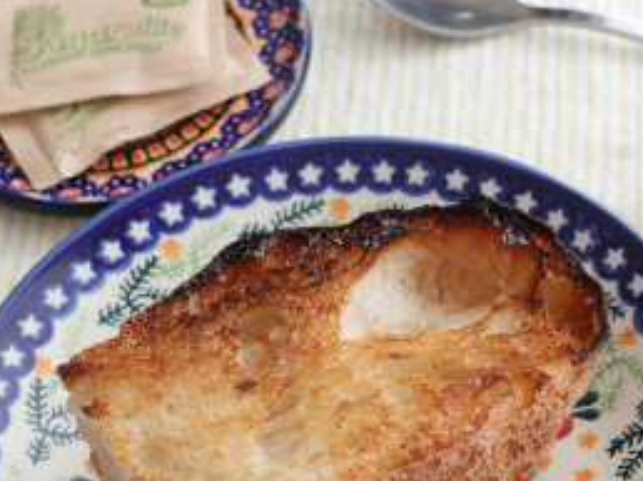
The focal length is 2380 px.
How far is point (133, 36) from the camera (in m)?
0.630
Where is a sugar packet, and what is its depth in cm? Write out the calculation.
Pixel: (113, 115)
Edge pixels: (8, 148), (265, 68)
Size in pixels = √((265 - 8)² + (148 - 68)²) = 269 px
Real size ≈ 6.9 cm
Distance from the camera = focal length × real size / size in pixels = 2380 × 6.9 / 269 = 61.0 cm
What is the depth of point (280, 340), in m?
0.529
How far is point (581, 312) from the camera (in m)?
0.534
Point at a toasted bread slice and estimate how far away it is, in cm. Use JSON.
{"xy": [337, 397], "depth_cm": 52.0}
